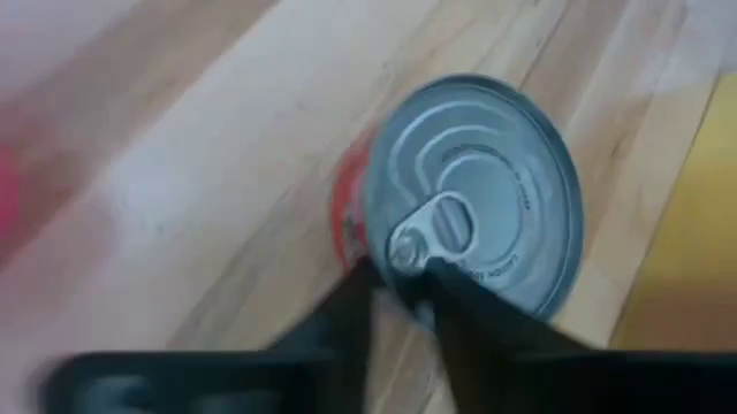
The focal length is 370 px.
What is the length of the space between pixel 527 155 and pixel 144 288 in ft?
0.39

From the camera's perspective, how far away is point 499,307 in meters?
0.08

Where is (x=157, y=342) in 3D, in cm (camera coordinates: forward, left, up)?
(10.0, 5.8, -3.6)

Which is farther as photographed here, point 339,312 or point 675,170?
point 675,170

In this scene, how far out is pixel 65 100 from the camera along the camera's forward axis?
0.319 feet

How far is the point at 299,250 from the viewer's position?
0.12 m

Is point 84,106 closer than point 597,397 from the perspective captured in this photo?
No

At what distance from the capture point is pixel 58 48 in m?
0.10

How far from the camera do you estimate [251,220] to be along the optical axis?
0.371ft

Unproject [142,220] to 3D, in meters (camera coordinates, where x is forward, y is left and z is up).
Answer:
(0.102, 0.063, -0.003)

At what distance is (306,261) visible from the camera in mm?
119

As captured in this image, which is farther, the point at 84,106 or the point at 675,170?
the point at 675,170

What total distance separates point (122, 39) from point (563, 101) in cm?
17.4

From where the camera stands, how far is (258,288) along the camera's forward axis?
112mm

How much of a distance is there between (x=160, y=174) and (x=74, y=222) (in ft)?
0.08

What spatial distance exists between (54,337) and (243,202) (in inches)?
2.23

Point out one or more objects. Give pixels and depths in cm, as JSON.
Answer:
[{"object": "silver pull-tab lid", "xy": [471, 197], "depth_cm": 11.1}]

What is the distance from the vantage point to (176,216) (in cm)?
10.5
